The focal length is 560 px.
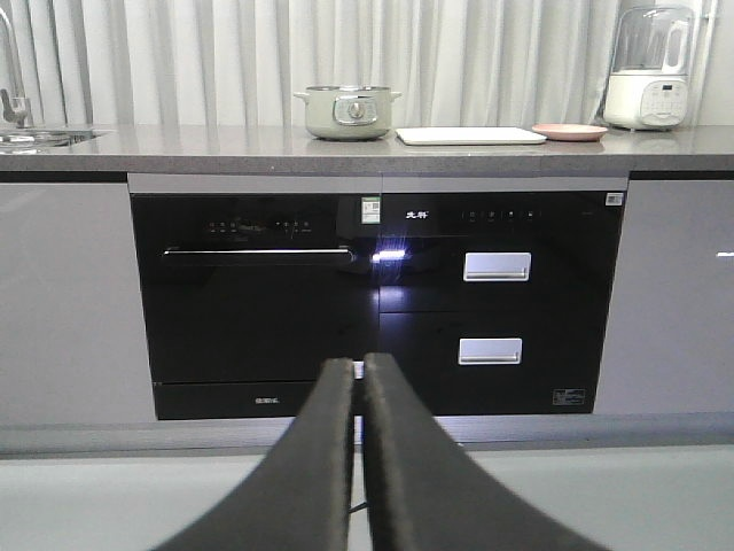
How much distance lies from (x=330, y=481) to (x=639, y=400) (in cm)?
173.6

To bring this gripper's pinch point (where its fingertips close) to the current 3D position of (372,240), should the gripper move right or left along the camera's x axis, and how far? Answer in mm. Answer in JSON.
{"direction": "right", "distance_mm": 43}

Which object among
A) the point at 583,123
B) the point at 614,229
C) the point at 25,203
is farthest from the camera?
the point at 583,123

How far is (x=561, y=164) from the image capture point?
1.338 metres

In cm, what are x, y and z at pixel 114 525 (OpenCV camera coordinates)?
(-55.8, 63.5, 132.9)

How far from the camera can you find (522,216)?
1.390 meters

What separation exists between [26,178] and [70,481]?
77.4 centimetres

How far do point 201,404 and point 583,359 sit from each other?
102.5 centimetres

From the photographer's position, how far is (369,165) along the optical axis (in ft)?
4.344

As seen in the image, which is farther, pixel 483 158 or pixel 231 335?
pixel 231 335

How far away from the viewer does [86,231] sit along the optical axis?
1348mm

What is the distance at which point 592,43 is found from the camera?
1.873 meters

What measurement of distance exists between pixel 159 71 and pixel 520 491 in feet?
5.446

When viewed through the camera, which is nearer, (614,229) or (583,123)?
(614,229)

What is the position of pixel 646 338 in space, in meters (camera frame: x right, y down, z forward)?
(0.767, 0.228, 1.507)

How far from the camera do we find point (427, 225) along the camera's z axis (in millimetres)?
1387

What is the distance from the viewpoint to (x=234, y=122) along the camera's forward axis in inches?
75.56

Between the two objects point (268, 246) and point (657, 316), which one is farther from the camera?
point (657, 316)

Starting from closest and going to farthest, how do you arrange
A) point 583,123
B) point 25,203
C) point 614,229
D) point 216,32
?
point 25,203, point 614,229, point 216,32, point 583,123

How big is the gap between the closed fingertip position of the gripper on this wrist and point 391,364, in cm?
1.7

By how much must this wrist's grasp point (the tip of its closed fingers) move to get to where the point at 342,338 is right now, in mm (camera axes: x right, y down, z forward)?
(-32, 195, 1356)

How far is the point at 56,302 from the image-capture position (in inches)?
55.19

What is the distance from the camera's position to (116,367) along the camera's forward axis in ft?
4.826

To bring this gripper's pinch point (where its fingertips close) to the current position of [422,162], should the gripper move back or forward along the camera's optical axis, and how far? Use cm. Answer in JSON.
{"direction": "forward", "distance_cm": 120.5}

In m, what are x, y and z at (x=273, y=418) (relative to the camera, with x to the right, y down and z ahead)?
(-0.220, 0.454, 1.550)

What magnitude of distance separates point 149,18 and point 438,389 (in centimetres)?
145.4

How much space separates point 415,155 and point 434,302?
1.247 feet
